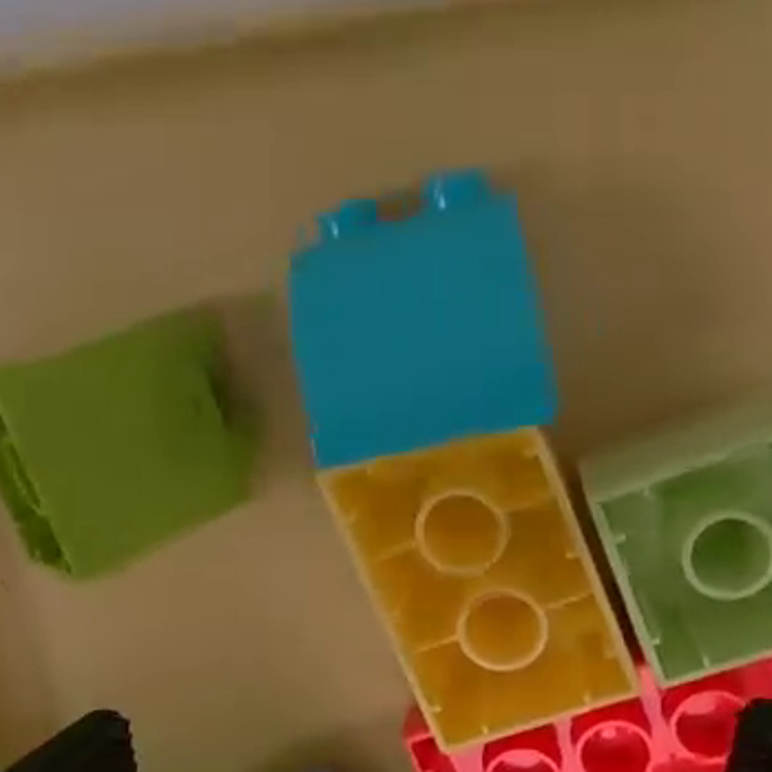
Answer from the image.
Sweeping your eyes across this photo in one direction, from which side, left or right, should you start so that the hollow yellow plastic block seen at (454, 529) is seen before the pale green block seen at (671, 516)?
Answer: Left
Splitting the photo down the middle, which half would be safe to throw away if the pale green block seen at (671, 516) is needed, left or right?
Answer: Left
